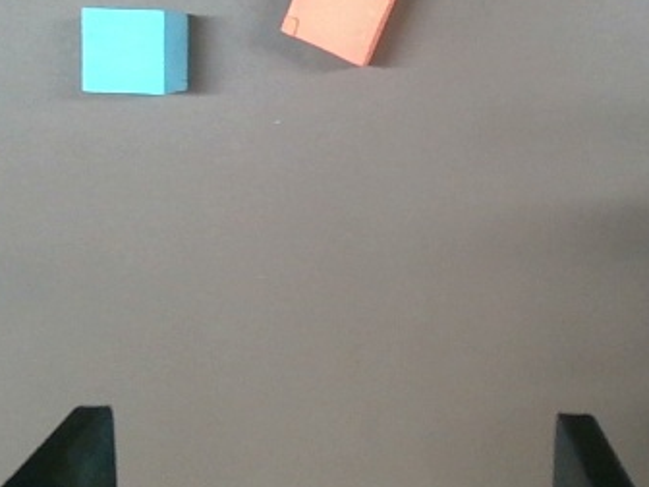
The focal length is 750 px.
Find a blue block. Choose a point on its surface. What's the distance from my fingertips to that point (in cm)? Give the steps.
Where the fingertips would meet: at (335, 451), depth ≈ 16.4 cm
Blue block: at (134, 49), depth ≈ 52.3 cm
Forward = object depth − fingertip depth = 52.3 − 16.4 = 35.9 cm
Right of the fingertips ≈ -16.4 cm
Down from the fingertips ≈ -14.6 cm
Distance = √(forward² + right² + down²) = √(35.9² + (-16.4)² + (-14.6)²) = 42.1 cm
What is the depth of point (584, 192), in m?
0.592
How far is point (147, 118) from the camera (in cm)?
59.3
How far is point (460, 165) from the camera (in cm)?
59.1
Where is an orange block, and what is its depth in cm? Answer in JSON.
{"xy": [340, 4], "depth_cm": 51.7}
